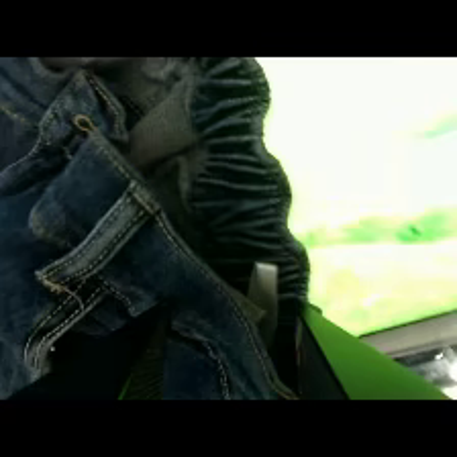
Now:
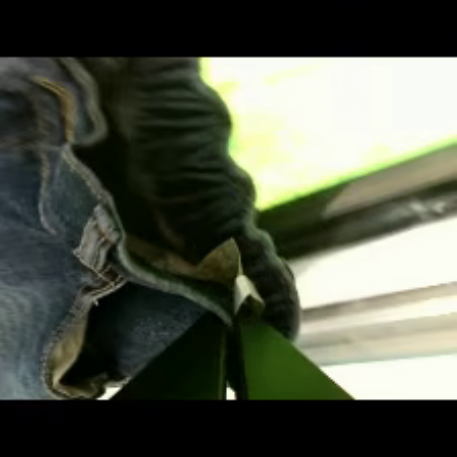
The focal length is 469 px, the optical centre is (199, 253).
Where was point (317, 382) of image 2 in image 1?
on the gripper
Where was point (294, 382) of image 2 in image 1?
on the gripper
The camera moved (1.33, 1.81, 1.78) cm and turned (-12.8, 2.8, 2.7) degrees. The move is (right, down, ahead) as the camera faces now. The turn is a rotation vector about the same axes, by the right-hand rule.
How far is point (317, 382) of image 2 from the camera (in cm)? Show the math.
Same point in image 1: it moves with the camera, so can't triangulate
Depth by eye ≈ 11.1 cm
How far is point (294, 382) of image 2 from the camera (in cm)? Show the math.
Same point in image 1: it moves with the camera, so can't triangulate
Depth by eye ≈ 11.1 cm
